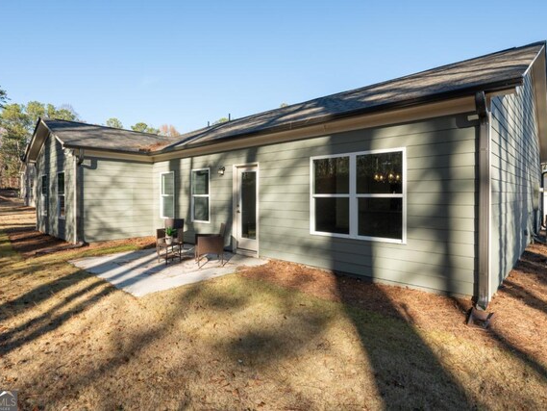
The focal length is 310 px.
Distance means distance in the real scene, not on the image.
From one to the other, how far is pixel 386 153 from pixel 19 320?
19.8 ft

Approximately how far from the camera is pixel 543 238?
1159 centimetres

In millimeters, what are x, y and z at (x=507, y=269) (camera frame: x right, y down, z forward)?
(4436, 1225, 5963)

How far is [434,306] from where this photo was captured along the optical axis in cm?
438

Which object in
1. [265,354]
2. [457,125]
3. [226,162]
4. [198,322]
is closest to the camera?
[265,354]

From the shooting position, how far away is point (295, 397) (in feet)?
8.25

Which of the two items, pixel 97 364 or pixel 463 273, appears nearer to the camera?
pixel 97 364

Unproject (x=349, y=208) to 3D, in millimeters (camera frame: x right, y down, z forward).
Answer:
(1415, 53, 5766)

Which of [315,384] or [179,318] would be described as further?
[179,318]

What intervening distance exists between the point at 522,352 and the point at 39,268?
8.32 meters

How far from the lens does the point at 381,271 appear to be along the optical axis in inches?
211

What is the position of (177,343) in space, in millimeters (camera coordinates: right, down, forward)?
(-1080, 1540, 3387)

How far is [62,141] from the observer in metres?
8.90

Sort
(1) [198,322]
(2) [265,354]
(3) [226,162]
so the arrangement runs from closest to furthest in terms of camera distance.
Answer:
(2) [265,354] → (1) [198,322] → (3) [226,162]

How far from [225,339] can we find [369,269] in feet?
10.1

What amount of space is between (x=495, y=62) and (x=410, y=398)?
6084 mm

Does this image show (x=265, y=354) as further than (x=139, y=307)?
No

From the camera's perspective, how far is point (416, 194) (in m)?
4.97

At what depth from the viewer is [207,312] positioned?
13.7 feet

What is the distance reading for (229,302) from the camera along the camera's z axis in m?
4.49

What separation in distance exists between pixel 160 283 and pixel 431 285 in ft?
14.6

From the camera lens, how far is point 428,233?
4.87 metres

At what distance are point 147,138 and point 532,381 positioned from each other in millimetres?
13254
